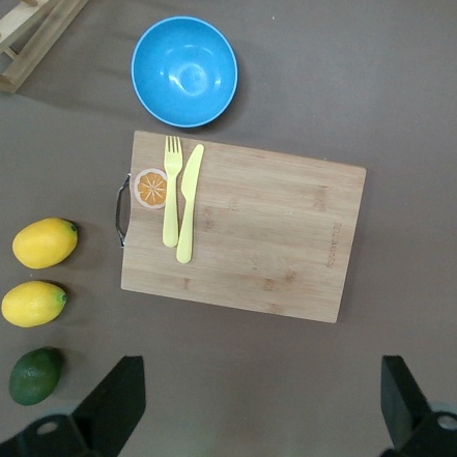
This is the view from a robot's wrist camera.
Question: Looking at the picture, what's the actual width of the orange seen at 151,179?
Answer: 1.8 inches

